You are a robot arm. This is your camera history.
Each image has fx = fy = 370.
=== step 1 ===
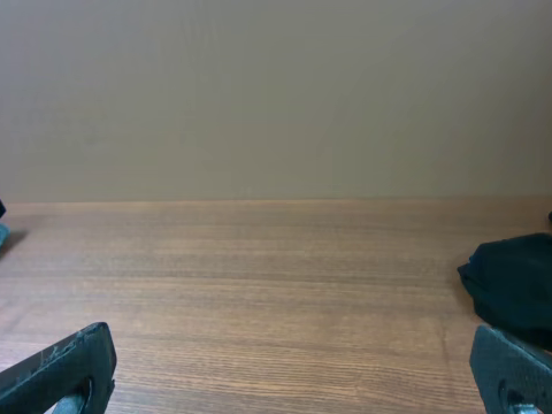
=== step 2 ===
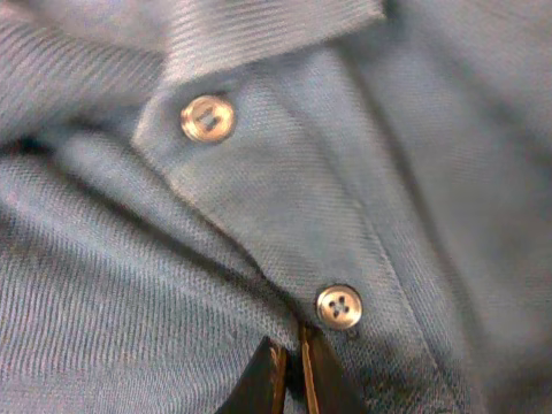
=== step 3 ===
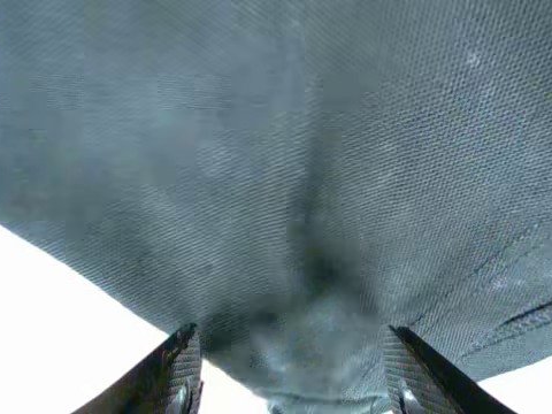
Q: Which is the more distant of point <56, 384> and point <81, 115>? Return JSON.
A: {"value": "point <56, 384>"}
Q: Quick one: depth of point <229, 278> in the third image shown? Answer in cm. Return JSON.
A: {"value_cm": 9.8}
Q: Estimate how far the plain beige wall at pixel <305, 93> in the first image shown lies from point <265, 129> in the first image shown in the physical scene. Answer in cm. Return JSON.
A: {"value_cm": 8.6}
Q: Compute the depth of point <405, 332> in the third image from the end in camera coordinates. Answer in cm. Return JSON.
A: {"value_cm": 33.9}
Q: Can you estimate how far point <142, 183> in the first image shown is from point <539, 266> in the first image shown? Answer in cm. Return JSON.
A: {"value_cm": 61.3}
